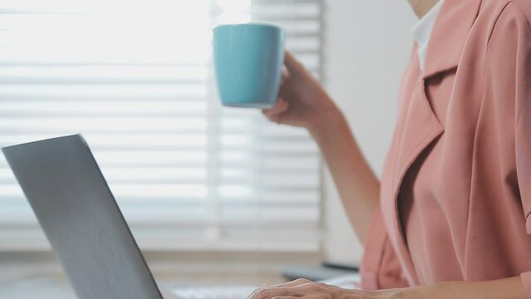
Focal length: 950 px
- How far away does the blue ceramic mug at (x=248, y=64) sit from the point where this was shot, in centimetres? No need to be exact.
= 114
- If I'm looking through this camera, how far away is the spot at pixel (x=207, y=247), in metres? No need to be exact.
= 1.55
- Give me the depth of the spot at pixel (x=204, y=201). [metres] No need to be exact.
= 1.53
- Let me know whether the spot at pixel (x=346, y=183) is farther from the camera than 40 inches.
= yes
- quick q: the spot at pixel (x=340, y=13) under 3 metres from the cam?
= yes
